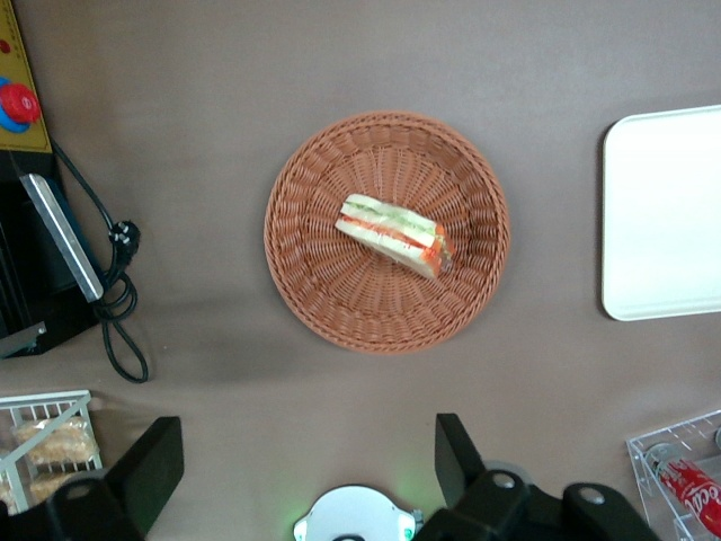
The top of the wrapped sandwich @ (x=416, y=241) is 137 mm above the tabletop.
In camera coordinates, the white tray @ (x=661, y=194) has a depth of 557 mm.
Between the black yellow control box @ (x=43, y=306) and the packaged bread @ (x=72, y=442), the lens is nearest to the black yellow control box.
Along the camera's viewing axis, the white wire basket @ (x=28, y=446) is 548 mm out.
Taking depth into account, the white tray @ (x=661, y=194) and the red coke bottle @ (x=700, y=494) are 392 mm apart.
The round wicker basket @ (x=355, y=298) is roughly 292 mm across.
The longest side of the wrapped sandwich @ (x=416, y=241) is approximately 151 mm.
